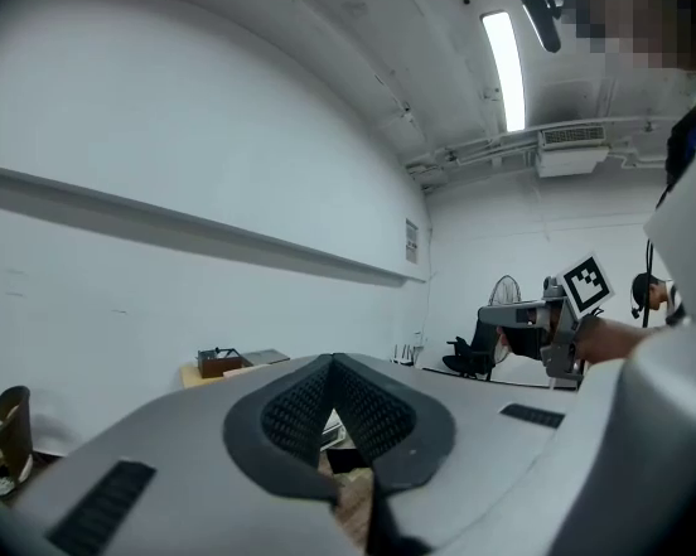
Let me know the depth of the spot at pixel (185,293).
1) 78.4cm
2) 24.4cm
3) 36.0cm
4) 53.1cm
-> 1
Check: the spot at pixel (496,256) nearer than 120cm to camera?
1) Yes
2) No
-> 2
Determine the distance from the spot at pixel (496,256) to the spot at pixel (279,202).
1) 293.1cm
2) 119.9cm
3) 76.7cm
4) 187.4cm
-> 1
